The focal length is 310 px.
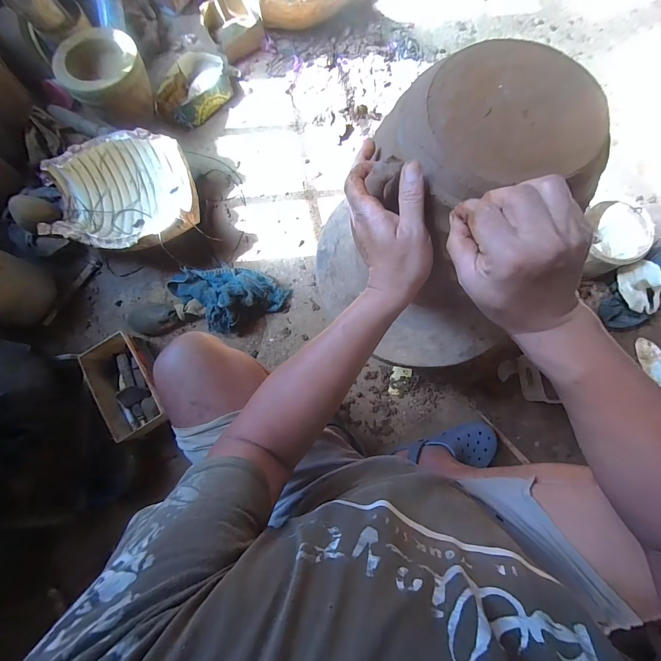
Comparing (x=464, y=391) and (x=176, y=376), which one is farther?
(x=464, y=391)

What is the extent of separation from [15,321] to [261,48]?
3.539 ft

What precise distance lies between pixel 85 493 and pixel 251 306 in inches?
22.03

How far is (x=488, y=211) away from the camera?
0.245m

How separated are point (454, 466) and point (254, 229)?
78.4 centimetres

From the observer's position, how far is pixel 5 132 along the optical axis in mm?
835

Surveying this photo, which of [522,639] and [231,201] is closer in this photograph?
[522,639]

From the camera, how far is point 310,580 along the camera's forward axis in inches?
7.76

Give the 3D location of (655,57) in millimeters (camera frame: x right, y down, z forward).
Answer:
(1119, -941, 1085)

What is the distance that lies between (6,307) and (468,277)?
1001 mm

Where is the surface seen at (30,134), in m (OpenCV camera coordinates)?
(-0.834, -0.546, 0.876)

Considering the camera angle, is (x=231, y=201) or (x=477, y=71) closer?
(x=477, y=71)

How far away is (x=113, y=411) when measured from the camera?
74.2 cm

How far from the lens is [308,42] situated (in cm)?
101.6

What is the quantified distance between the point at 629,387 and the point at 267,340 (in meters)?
0.722

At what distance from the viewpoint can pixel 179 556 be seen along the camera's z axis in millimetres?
203

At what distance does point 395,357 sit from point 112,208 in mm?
872

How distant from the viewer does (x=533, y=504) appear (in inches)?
18.27

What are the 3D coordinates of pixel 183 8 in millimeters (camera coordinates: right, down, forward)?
(-499, -1097, 1072)

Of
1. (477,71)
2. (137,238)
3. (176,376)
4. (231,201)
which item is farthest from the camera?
(231,201)

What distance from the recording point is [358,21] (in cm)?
100.2

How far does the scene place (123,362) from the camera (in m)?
0.794

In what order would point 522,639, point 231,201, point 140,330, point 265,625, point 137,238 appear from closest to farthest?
point 265,625, point 522,639, point 137,238, point 140,330, point 231,201
